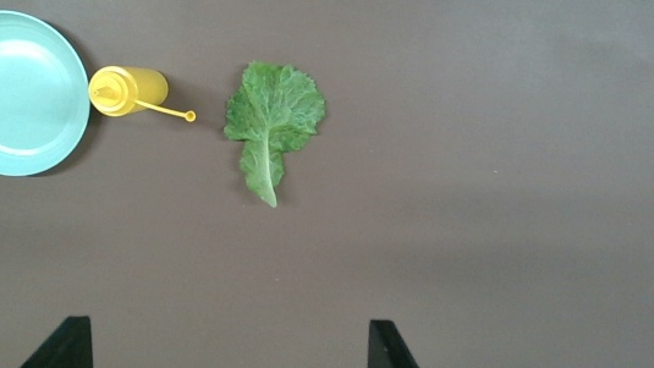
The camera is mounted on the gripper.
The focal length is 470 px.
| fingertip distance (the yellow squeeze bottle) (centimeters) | 32.5 |
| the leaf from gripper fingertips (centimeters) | 42.7 |
